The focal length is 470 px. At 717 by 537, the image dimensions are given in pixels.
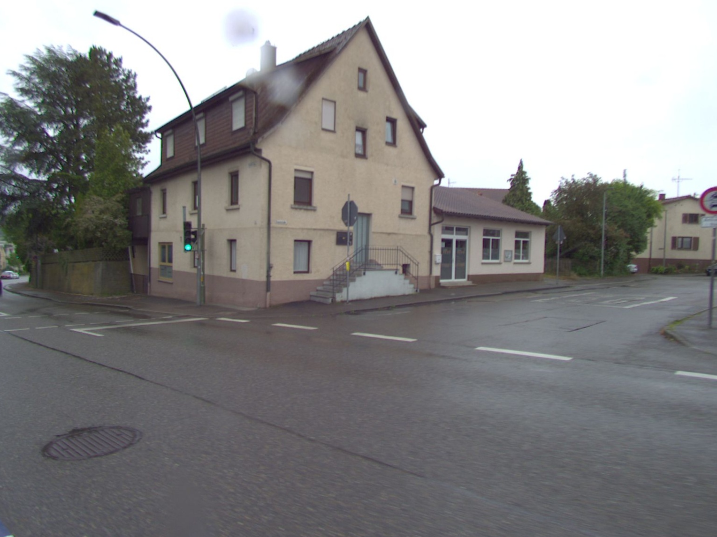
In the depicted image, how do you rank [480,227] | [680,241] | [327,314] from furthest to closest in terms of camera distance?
1. [680,241]
2. [480,227]
3. [327,314]

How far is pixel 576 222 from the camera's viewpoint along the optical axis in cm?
3388

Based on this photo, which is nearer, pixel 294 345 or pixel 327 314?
pixel 327 314

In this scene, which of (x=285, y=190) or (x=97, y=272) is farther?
(x=97, y=272)

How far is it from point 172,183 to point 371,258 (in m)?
10.7

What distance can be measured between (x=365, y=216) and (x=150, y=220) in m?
12.9

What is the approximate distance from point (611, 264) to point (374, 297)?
957 inches

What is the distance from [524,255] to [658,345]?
736 inches

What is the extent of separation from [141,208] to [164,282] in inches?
208

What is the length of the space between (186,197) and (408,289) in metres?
10.9

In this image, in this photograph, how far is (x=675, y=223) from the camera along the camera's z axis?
5003 centimetres

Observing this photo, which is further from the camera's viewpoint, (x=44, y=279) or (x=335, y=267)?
(x=44, y=279)

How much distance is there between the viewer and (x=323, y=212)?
17.7 metres

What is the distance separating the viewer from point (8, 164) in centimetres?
3211

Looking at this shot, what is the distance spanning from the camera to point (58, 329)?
1272 centimetres

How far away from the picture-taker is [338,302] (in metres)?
16.9

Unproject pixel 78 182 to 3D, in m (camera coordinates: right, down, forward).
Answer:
(-18.83, -5.64, 30.61)

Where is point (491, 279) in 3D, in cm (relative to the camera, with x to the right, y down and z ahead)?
(703, 56, 2516)

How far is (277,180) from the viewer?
1626 centimetres

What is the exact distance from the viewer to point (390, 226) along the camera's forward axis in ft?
65.7

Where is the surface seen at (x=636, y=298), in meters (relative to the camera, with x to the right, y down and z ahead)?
(11.63, 1.20, 20.23)

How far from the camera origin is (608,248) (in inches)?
1367

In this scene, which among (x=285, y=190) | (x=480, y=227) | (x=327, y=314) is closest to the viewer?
(x=327, y=314)
